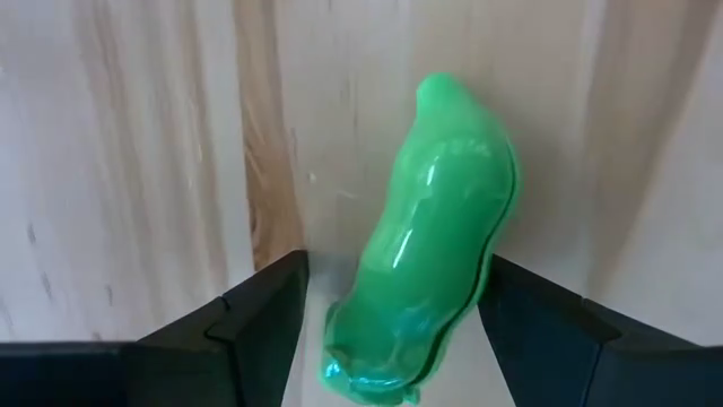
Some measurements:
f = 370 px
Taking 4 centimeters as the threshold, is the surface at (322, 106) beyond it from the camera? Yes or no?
yes
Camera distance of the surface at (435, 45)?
Roughly 9.3 centimeters.
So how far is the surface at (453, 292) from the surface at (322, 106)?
Approximately 5.7 centimeters.
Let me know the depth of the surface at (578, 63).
9.7 centimeters or so.
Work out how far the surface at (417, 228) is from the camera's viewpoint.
I'd estimate 8.1 centimeters.
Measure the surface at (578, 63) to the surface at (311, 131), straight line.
About 7.4 centimeters apart.
